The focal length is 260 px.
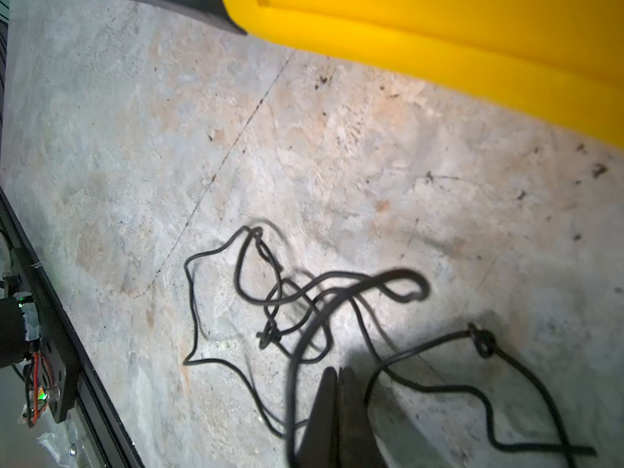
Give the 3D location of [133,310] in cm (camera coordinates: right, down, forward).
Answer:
(-12.4, 5.0, 19.8)

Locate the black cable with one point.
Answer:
(270, 332)

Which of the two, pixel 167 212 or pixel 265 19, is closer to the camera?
pixel 265 19

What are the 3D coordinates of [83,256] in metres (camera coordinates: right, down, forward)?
(-0.197, 0.018, 0.249)

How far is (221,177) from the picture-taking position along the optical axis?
136mm

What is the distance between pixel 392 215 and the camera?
8.5cm

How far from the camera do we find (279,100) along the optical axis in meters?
0.112

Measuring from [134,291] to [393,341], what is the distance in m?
0.185

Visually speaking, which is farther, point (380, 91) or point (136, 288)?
point (136, 288)

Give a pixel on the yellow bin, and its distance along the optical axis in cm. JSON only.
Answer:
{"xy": [478, 61], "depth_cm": 4.2}

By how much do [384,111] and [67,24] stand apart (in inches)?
12.46

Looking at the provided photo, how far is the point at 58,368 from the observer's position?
0.258 meters

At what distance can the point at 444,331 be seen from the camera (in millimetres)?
77

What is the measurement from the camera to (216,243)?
140 mm

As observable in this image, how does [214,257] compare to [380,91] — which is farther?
[214,257]

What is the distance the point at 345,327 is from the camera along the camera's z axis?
0.097m

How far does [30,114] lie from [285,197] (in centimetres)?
37.9

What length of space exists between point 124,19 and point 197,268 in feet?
0.555

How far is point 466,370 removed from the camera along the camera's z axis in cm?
7.4

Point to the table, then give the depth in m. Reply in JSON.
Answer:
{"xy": [114, 121], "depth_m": 0.204}
